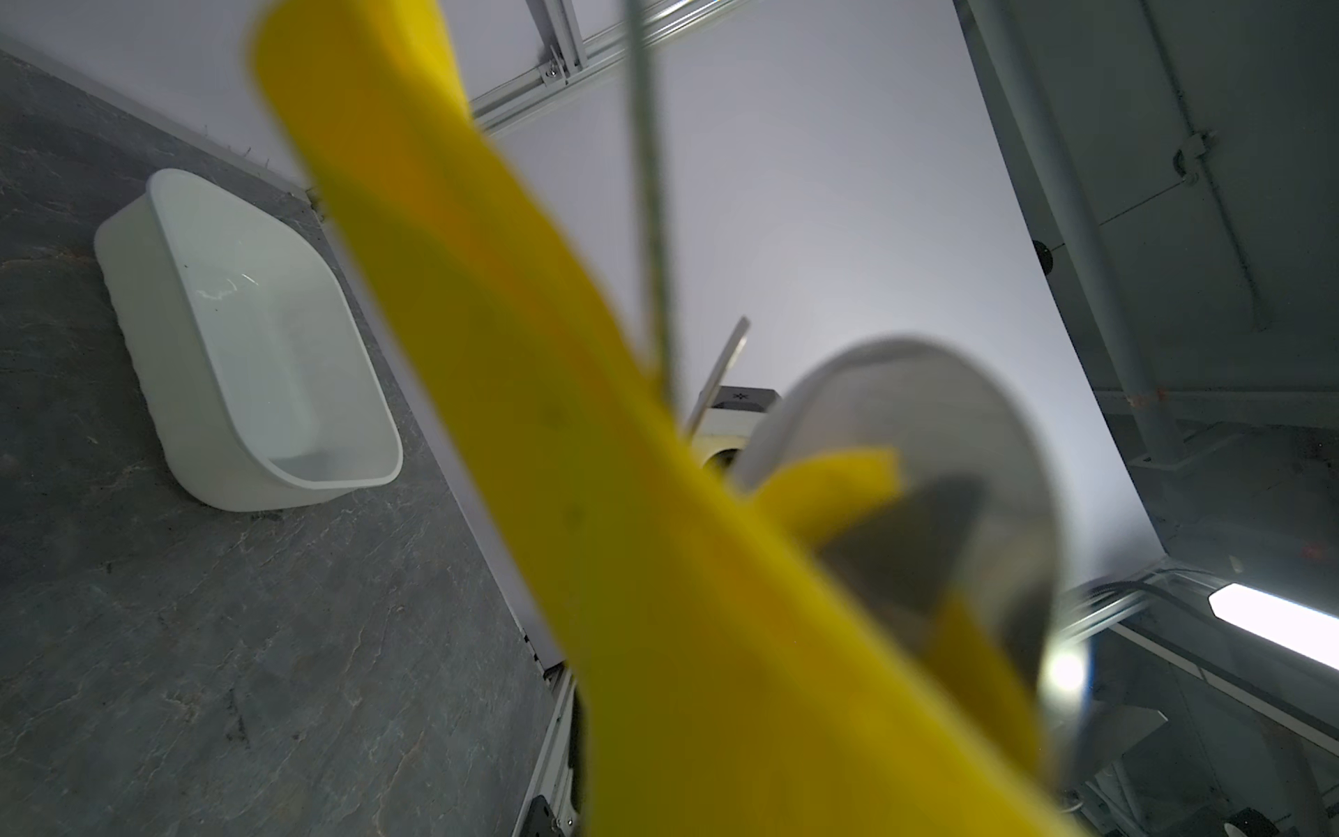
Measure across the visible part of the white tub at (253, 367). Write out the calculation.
Real size ≈ 17.1 cm
Edge pixels: (137, 374), (346, 301)
Size in pixels = √((346 - 137)² + (374 - 301)²) = 221 px
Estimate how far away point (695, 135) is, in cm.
68.1
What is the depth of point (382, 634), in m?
0.418
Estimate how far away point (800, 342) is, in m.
0.717
